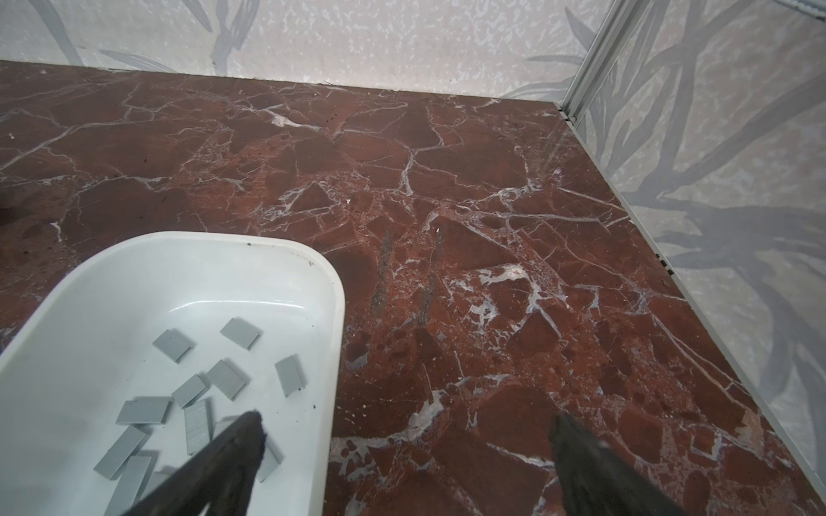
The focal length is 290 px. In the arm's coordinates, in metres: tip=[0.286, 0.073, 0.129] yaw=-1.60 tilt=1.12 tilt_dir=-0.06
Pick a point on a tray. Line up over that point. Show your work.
Tray: pixel (268, 276)
Going straight down, the gripper lands at: (388, 463)
Error right in the picture ≈ -0.094 m
Error up in the picture ≈ 0.107 m
Picture right, in the arm's axes = (cos(yaw), sin(yaw)) = (cos(-1.60), sin(-1.60)) = (-0.029, -1.000)
Picture up, in the arm's axes = (-sin(yaw), cos(yaw)) = (1.000, -0.029)
Move = error right × picture right + error up × picture up = -0.094 × (-0.029, -1.000) + 0.107 × (1.000, -0.029) = (0.110, 0.091) m
New position = tip + move = (0.286, 0.073) + (0.110, 0.091) = (0.396, 0.164) m
Length of the move = √(0.110² + 0.091²) = 0.143 m
Already lined up (within 0.02 m)? 0.143 ≥ 0.02, so no
